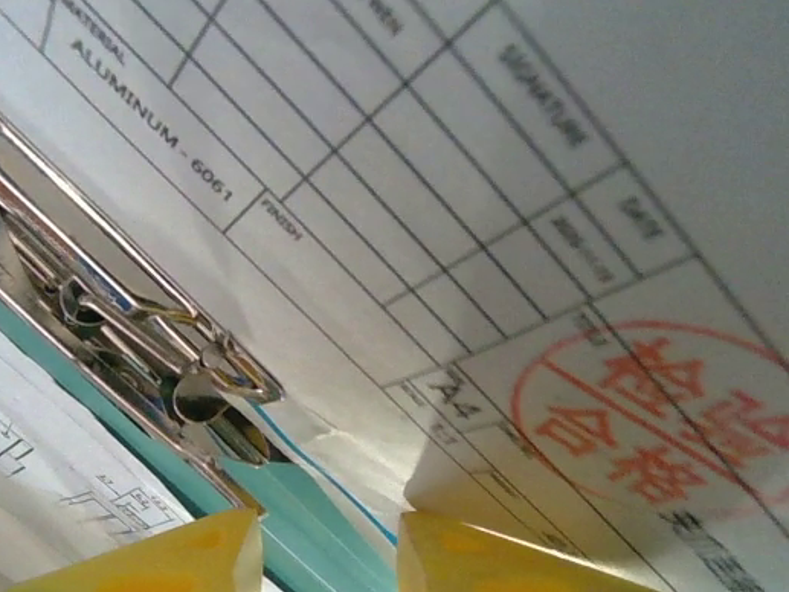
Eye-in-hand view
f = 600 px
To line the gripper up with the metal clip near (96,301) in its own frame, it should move 0.039m to the left and 0.031m up.
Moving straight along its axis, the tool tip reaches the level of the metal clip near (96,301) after 0.021m.
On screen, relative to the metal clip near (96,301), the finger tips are lower.
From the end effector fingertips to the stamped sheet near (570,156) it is 0.069m.
